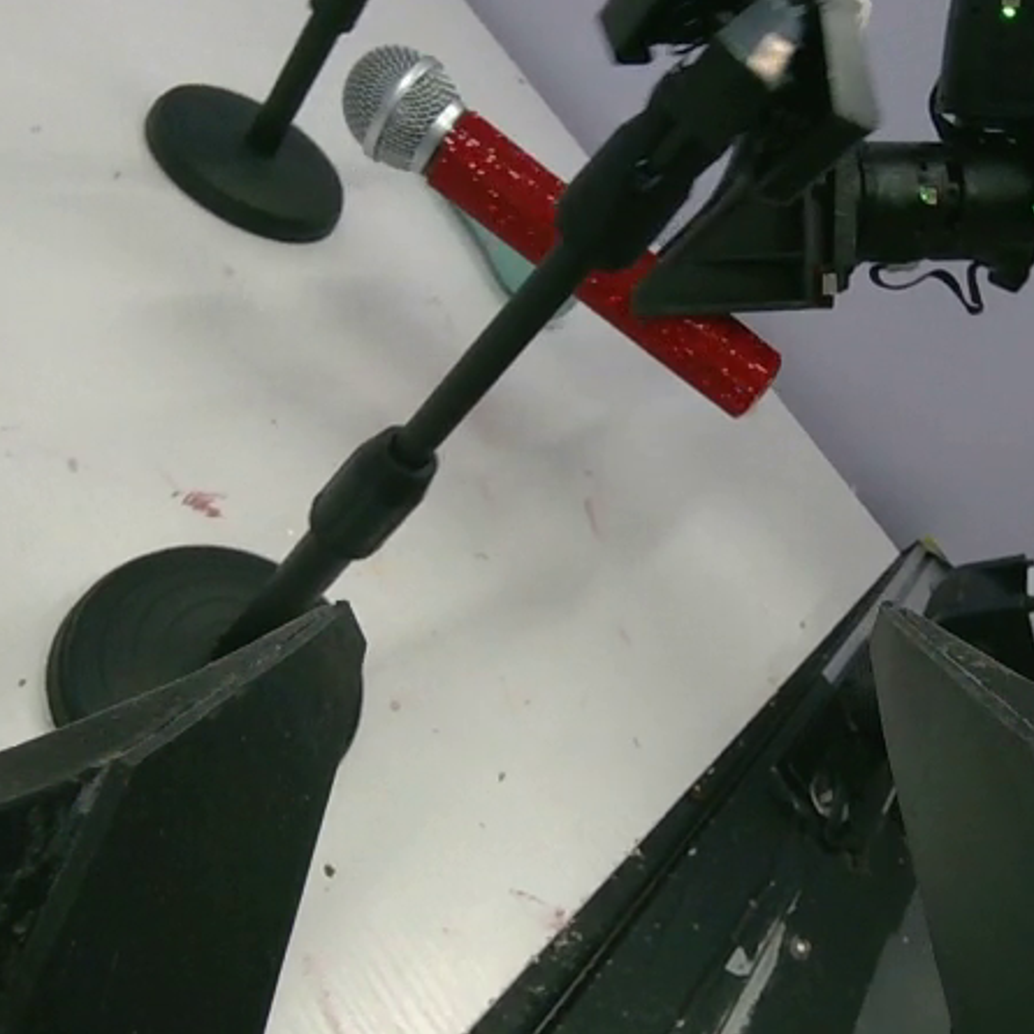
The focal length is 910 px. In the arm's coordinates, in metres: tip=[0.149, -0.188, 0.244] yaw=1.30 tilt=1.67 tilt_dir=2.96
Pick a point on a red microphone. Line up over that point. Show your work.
Red microphone: at (411, 124)
Spot straight below the gripper: (162, 1016)
Gap right in the picture ≈ -0.063 m (measured parallel to the ground, though from here the point appears right of the landing spot)
Gap up in the picture ≈ 0.297 m
Picture right, in the arm's axes = (cos(yaw), sin(yaw)) = (cos(1.30), sin(1.30)) = (0.267, 0.964)
Picture up, in the arm's axes = (-sin(yaw), cos(yaw)) = (-0.964, 0.267)
Move = gap right · picture right + gap up · picture up = -0.063 · (0.267, 0.964) + 0.297 · (-0.964, 0.267) = (-0.303, 0.019) m
New position = tip + move = (0.149, -0.188) + (-0.303, 0.019) = (-0.154, -0.169) m
Distance to move = √((-0.303)² + 0.019²) = 0.304 m
Lined up before the move (within 0.02 m)? 0.304 ≥ 0.02, so no
